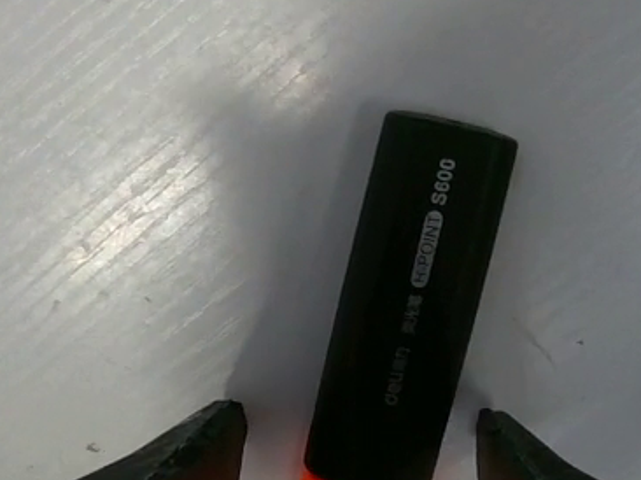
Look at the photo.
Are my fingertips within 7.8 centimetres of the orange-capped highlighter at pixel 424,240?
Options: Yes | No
Yes

